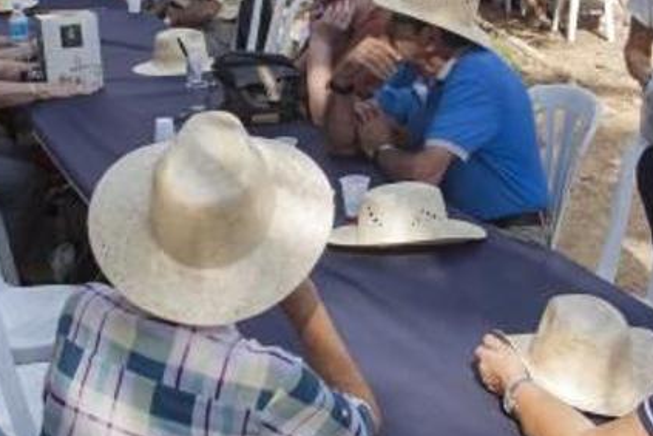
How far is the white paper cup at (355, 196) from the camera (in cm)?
320.5
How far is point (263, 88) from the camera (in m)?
4.137
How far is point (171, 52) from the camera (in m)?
4.887
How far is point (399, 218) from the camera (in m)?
2.945
